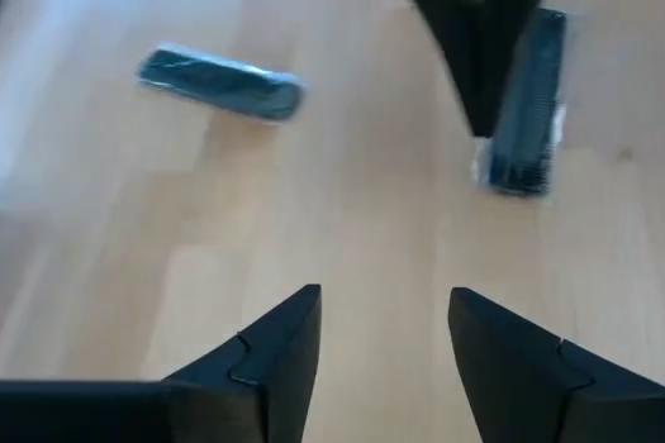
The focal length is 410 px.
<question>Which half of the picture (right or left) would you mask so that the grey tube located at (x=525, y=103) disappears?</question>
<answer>Right</answer>
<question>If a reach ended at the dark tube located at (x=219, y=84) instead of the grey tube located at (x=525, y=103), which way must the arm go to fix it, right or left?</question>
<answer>Right</answer>
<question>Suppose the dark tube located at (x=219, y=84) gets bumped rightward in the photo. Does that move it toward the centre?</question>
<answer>Yes</answer>
